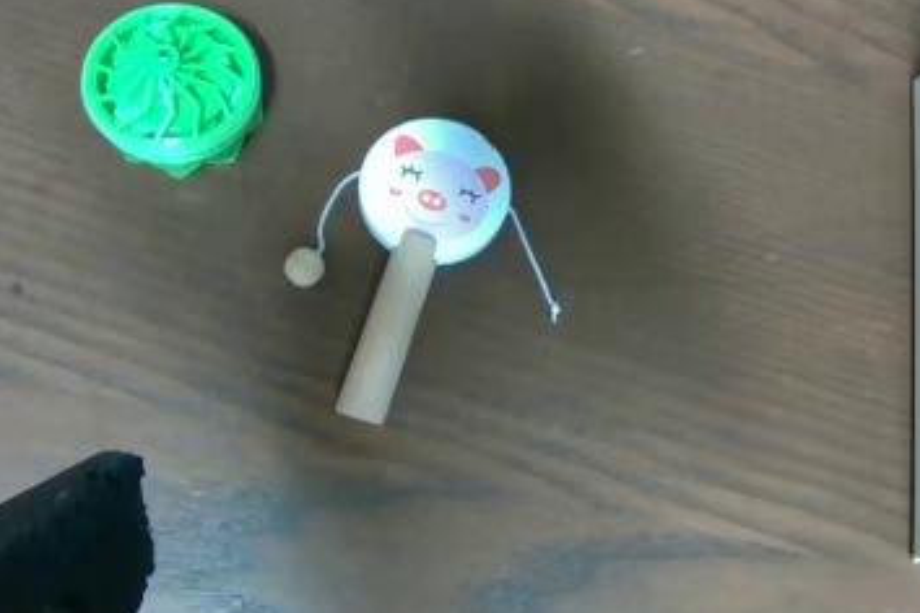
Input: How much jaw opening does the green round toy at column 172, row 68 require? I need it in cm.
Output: Maybe 5.4 centimetres.
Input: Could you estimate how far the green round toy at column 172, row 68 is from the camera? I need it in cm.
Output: 25.3 centimetres, roughly.
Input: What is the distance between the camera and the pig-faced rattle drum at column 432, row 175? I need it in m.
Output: 0.279 metres, roughly.
